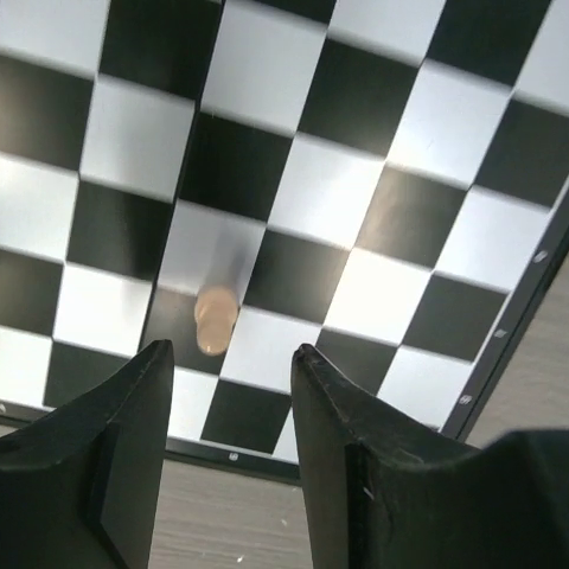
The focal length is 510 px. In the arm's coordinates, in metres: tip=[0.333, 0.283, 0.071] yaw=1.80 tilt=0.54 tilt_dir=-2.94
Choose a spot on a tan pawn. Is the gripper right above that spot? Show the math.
Tan pawn: at (215, 313)
Spot straight below the gripper: (228, 311)
Offset right in the picture ≈ -0.005 m
Offset up in the picture ≈ -0.001 m
Picture right, in the arm's axes = (cos(yaw), sin(yaw)) = (cos(1.80), sin(1.80)) = (-0.227, 0.974)
Picture up, in the arm's axes = (-sin(yaw), cos(yaw)) = (-0.974, -0.227)
Move = offset right · picture right + offset up · picture up = -0.005 · (-0.227, 0.974) + (-0.001) · (-0.974, -0.227) = (0.002, -0.005) m
Goal = tip + move = (0.333, 0.283) + (0.002, -0.005) = (0.335, 0.278) m
Length of the move = √(0.002² + (-0.005)²) = 0.005 m
Lined up (within 0.02 m)? 0.005 < 0.02, so yes
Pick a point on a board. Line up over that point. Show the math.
Board: at (324, 154)
Spot straight below the gripper: (228, 311)
Offset right in the picture ≈ 0.031 m
Offset up in the picture ≈ 0.053 m
Picture right, in the arm's axes = (cos(yaw), sin(yaw)) = (cos(1.80), sin(1.80)) = (-0.227, 0.974)
Picture up, in the arm's axes = (-sin(yaw), cos(yaw)) = (-0.974, -0.227)
Move = offset right · picture right + offset up · picture up = 0.031 · (-0.227, 0.974) + 0.053 · (-0.974, -0.227) = (-0.059, 0.018) m
Goal = tip + move = (0.333, 0.283) + (-0.059, 0.018) = (0.274, 0.301) m
Length of the move = √((-0.059)² + 0.018²) = 0.062 m
Lined up before the move (within 0.02 m)? 0.062 ≥ 0.02, so no
